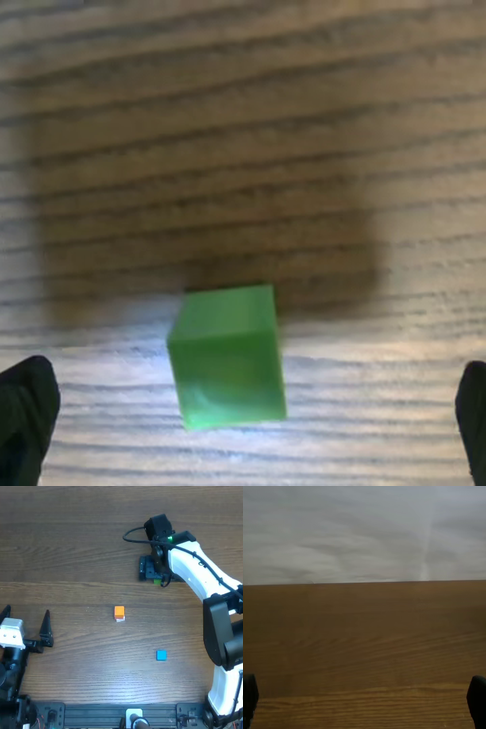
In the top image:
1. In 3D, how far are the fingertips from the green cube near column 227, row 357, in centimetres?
Approximately 0.9 cm.
